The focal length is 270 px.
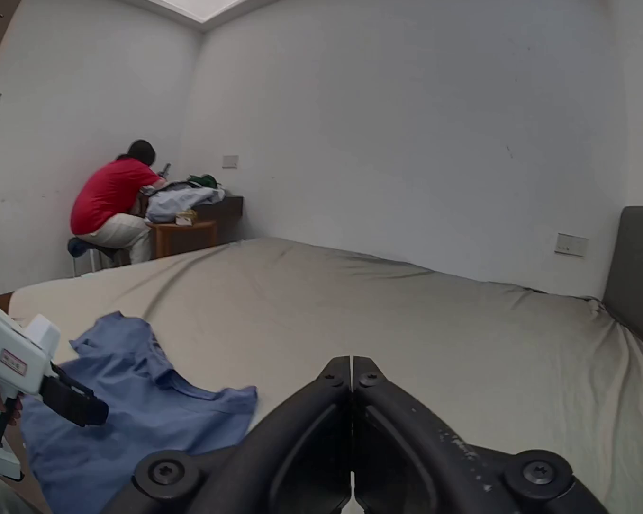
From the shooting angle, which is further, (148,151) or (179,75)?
(179,75)

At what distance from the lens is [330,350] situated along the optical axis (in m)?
0.589

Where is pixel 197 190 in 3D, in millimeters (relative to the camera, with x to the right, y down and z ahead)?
(-751, -387, 1483)

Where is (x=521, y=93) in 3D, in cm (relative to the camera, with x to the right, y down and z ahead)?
(95.0, -79.8, 89.0)

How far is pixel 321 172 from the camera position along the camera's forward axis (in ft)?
4.971

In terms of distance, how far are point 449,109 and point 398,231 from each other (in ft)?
2.268

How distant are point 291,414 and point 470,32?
168.7 cm

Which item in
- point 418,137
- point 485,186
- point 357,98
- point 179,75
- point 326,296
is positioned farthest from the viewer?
point 179,75

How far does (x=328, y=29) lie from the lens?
4.335 ft

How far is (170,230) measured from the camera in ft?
4.300

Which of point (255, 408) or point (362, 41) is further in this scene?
point (362, 41)

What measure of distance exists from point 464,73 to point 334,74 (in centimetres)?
75.0

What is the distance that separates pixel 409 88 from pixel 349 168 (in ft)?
1.810

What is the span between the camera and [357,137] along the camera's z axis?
1.369 meters

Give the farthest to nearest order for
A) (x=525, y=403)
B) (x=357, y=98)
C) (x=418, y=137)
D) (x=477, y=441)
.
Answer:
(x=357, y=98) → (x=418, y=137) → (x=525, y=403) → (x=477, y=441)

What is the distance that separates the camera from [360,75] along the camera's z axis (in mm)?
1290

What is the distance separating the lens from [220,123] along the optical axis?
1888 millimetres

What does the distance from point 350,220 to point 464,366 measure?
106.7 cm

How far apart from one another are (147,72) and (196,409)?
2595mm

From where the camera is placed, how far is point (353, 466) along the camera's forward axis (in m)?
0.089

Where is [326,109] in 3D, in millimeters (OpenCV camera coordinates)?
(9, -868, 1430)

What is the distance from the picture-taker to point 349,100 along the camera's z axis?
4.429 ft

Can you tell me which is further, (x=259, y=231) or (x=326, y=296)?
(x=259, y=231)
